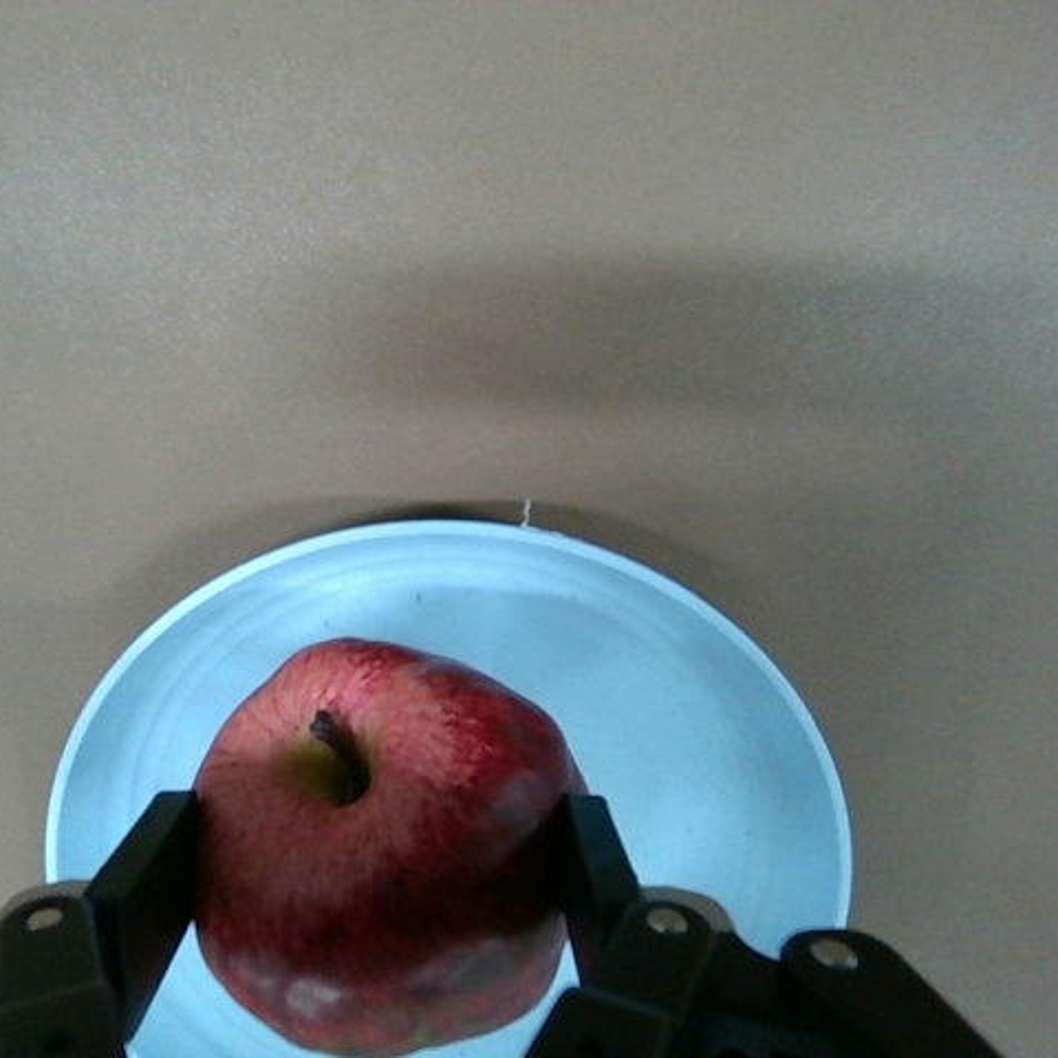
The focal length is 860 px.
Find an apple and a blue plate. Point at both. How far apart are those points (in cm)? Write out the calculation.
Apple: pixel (378, 915), depth ≈ 12.9 cm
Blue plate: pixel (706, 759), depth ≈ 21.8 cm
Difference across the image ≈ 7.8 cm
Depth difference = 21.8 - 12.9 = 8.9 cm
Distance = √(difference across the image² + depth difference²) = √(7.8² + 8.9²) = 11.8 cm
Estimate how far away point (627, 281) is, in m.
0.195
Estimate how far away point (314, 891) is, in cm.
13.1
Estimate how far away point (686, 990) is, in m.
0.097
